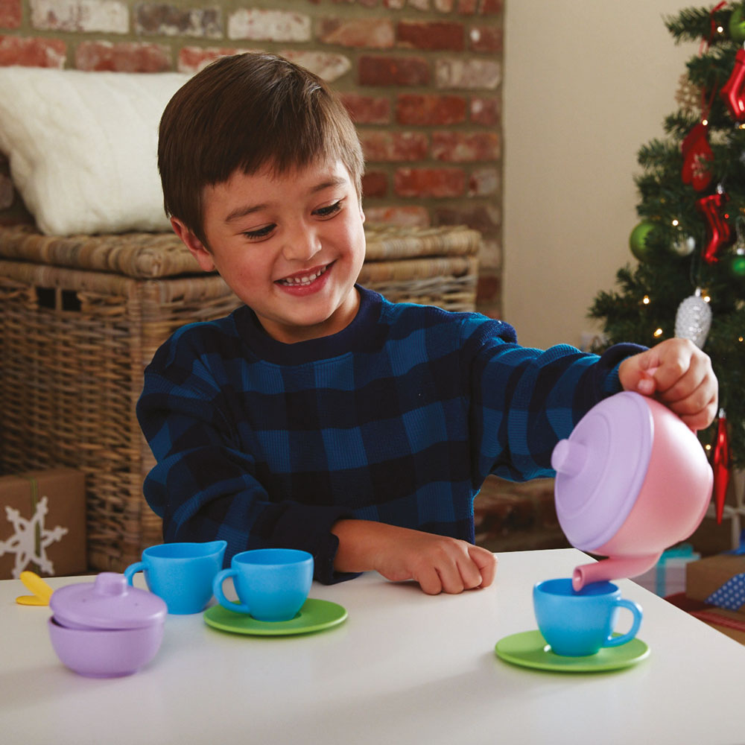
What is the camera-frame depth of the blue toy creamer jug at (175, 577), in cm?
157.9
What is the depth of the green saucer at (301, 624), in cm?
154.5
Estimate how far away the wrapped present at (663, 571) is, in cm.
298.1
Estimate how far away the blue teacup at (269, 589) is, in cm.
154.3
